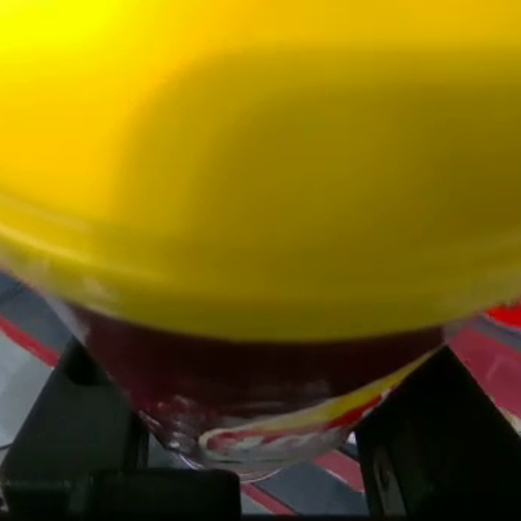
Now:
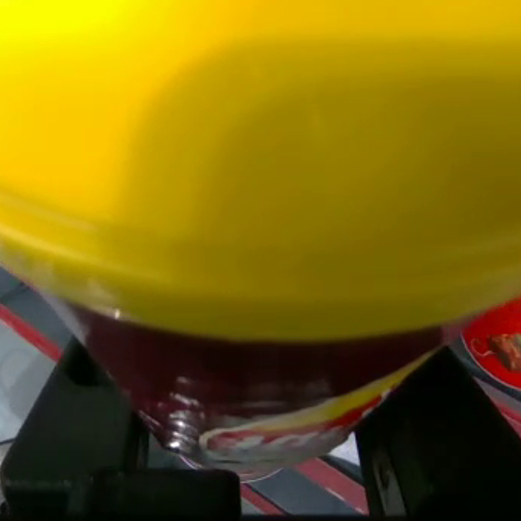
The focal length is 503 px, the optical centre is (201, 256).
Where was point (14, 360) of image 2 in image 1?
[1, 370]
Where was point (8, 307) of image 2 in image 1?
out of view
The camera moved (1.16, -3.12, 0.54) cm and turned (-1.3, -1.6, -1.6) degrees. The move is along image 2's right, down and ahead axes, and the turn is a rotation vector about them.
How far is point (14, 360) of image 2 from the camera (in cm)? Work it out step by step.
In image 1: (1, 370)
Lens distortion: small
With the camera's turn undone = (1, 370) rotated by (1.3, 1.6, 1.6) degrees = (15, 352)
Parallax in y = 352 − 360 = -8 px, too small to triangulate
Estimated depth ≈ 125.4 cm
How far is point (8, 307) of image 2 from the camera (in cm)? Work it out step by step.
In image 1: out of view, so can't triangulate
Estimated depth ≈ 120.7 cm
